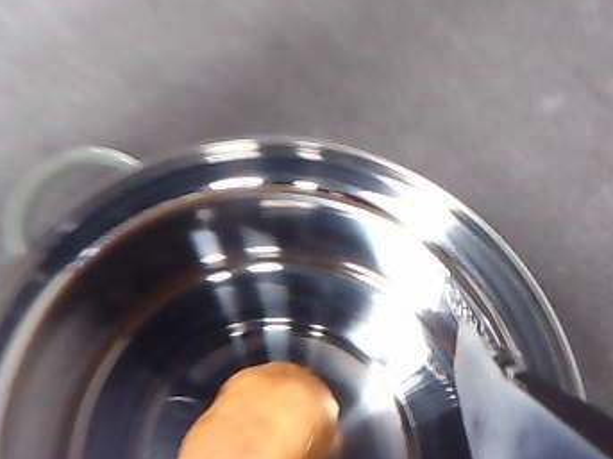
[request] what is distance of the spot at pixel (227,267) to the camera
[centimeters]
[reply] 37.5 centimeters
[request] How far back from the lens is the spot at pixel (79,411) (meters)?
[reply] 0.366 meters
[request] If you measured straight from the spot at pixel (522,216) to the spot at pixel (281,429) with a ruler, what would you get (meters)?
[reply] 0.223 meters
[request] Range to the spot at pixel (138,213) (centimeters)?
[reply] 33.2 centimeters
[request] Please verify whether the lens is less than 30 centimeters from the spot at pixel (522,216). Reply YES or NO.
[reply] NO
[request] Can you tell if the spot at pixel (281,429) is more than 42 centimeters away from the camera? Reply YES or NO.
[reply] NO
